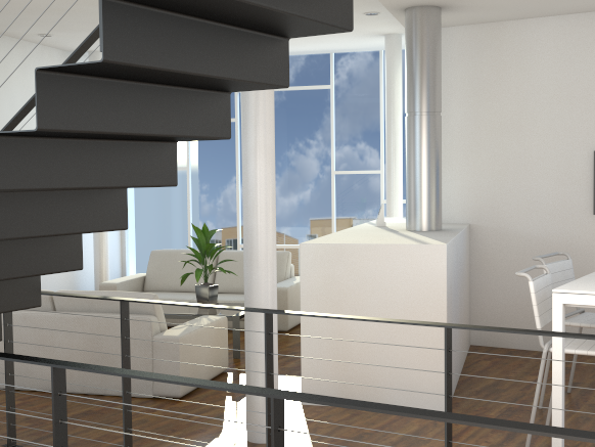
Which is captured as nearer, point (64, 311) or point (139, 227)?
point (64, 311)

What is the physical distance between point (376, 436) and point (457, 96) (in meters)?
2.92

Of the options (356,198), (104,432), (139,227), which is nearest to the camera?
(104,432)

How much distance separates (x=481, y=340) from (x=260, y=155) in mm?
2939

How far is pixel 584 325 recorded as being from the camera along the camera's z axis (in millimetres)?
4482

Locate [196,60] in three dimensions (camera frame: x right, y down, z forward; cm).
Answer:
(-29, -47, 264)

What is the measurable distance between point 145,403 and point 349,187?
4.73 metres

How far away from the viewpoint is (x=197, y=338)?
5.06 meters

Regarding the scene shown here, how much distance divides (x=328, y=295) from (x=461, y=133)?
7.01 feet

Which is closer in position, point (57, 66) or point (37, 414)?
point (57, 66)

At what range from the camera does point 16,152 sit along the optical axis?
2690mm

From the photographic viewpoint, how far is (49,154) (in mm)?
2804

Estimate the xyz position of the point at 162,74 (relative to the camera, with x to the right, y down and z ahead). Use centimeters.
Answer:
(-39, -43, 260)

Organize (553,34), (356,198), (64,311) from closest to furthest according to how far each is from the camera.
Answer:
(64,311) < (553,34) < (356,198)

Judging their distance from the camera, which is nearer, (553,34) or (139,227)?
(553,34)

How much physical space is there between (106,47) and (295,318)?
4958 mm

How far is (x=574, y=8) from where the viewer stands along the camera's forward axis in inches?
224

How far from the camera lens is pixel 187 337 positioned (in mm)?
4917

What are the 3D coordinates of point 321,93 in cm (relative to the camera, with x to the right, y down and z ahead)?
(24, -131, 915)

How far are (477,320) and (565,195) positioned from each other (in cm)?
104

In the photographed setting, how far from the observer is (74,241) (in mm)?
3580

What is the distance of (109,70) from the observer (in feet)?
8.14

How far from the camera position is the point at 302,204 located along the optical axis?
30.4ft
